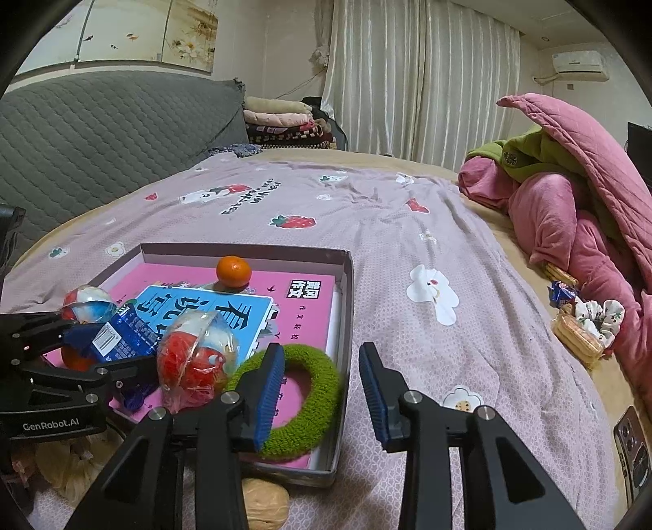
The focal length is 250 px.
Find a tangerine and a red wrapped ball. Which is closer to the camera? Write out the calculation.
Tangerine: at (233, 270), depth: about 24.0 cm
Red wrapped ball: at (195, 359), depth: about 11.9 cm
Depths: 11.9 < 24.0
Closer to the camera: red wrapped ball
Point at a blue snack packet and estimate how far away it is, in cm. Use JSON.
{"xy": [122, 332], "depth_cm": 13.9}
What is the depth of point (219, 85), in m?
1.15
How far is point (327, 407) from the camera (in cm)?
11.9
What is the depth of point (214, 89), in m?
1.09
